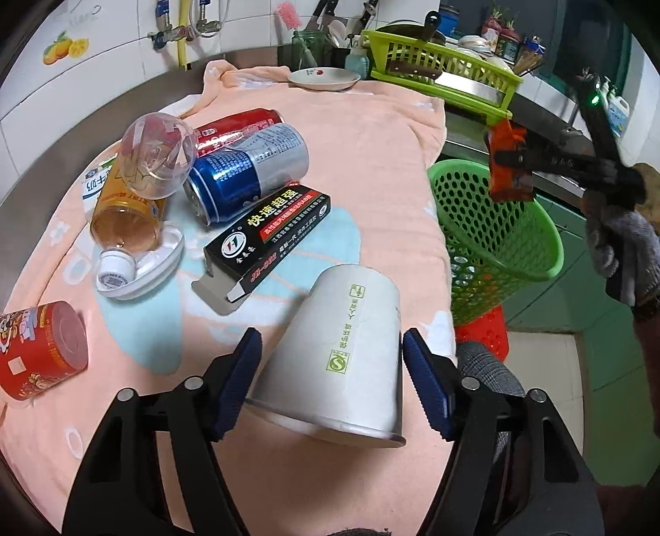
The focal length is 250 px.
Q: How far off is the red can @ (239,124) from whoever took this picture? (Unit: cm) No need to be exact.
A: around 23 centimetres
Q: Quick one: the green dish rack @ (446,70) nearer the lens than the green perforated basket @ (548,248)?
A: nope
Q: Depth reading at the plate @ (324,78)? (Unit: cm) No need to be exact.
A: around 54 centimetres
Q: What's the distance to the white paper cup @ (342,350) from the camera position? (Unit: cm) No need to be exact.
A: around 10 centimetres
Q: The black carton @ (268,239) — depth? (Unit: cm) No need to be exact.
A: around 18 centimetres
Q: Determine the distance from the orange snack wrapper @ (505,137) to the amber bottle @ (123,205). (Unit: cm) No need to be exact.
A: around 36 centimetres
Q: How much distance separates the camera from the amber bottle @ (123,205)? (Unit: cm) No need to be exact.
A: around 13 centimetres
